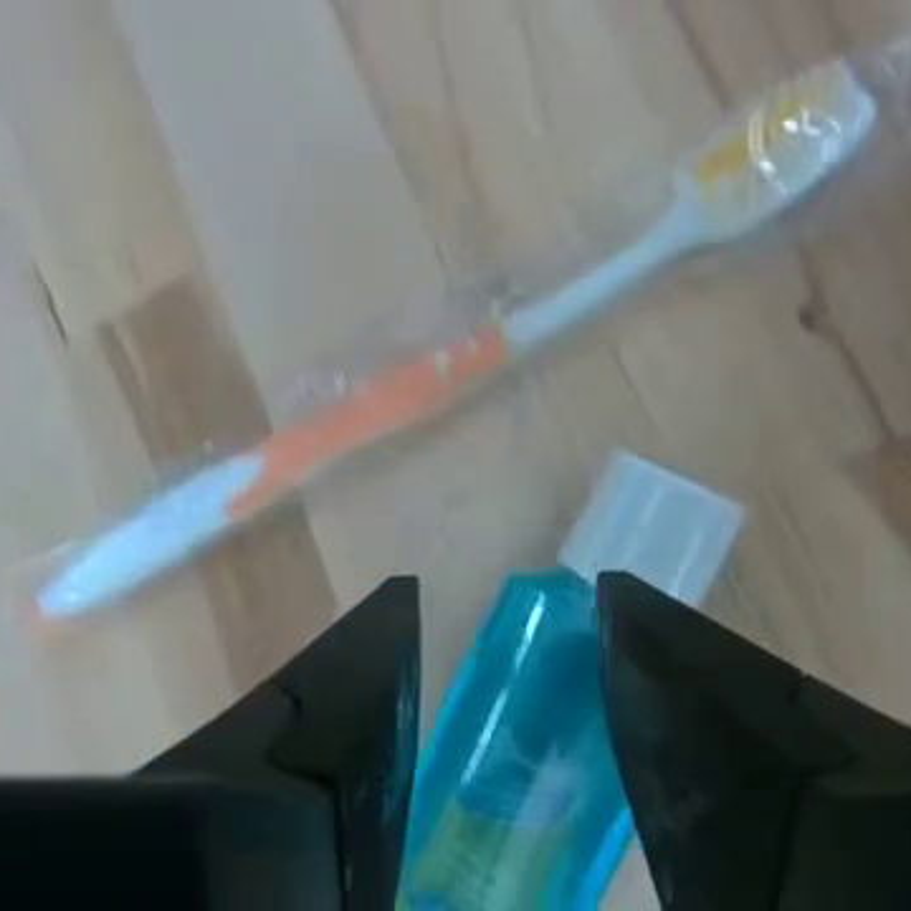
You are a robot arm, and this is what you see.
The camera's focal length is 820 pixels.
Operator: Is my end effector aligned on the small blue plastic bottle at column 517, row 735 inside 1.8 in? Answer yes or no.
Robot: Yes.
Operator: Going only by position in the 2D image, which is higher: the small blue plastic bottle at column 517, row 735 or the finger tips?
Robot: The finger tips.
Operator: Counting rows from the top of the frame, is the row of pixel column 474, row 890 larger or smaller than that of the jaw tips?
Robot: Larger.
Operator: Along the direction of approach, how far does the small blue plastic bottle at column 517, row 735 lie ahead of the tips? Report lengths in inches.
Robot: 0.4 in.
